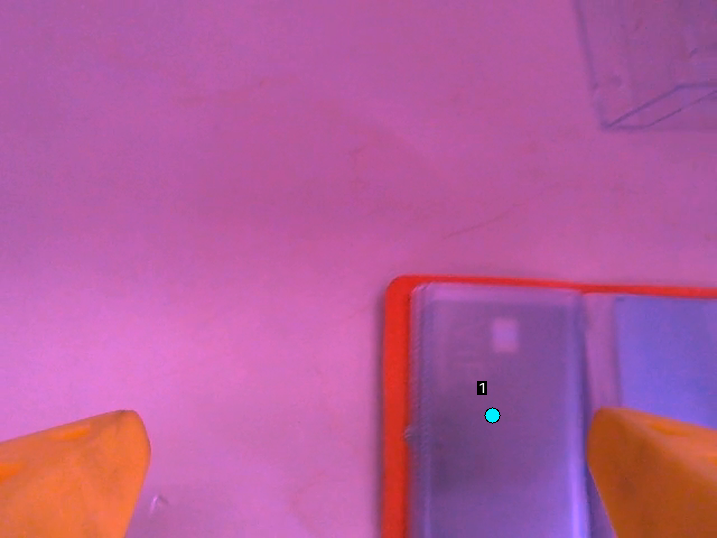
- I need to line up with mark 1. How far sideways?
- Relative to the jaws, the side-to-side position of mark 1 is 0.041 meters right.
